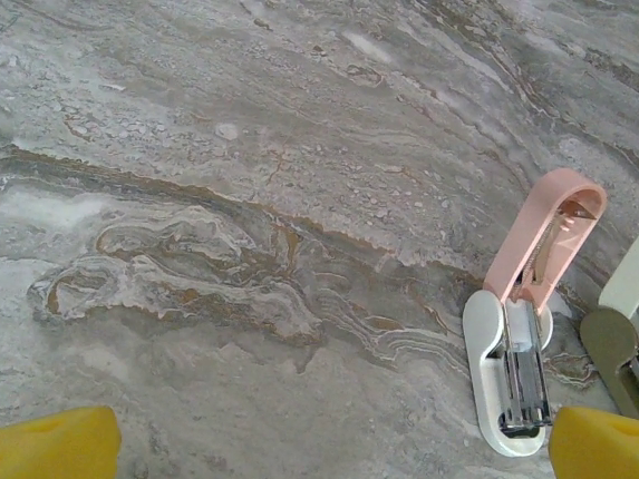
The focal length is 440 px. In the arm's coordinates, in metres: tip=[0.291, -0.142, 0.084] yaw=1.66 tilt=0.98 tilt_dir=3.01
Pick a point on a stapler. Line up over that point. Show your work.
Stapler: at (506, 320)
Going straight down, the gripper lands at: (272, 459)
Offset right in the picture ≈ 0.088 m
Offset up in the picture ≈ 0.053 m
Picture right, in the arm's axes = (cos(yaw), sin(yaw)) = (cos(1.66), sin(1.66)) = (-0.089, 0.996)
Picture up, in the arm's axes = (-sin(yaw), cos(yaw)) = (-0.996, -0.089)
Move = offset right · picture right + offset up · picture up = 0.088 · (-0.089, 0.996) + 0.053 · (-0.996, -0.089) = (-0.061, 0.083) m
New position = tip + move = (0.291, -0.142) + (-0.061, 0.083) = (0.230, -0.059) m
Length of the move = √((-0.061)² + 0.083²) = 0.103 m
Lined up before moving (within 0.02 m)? 0.103 ≥ 0.02, so no
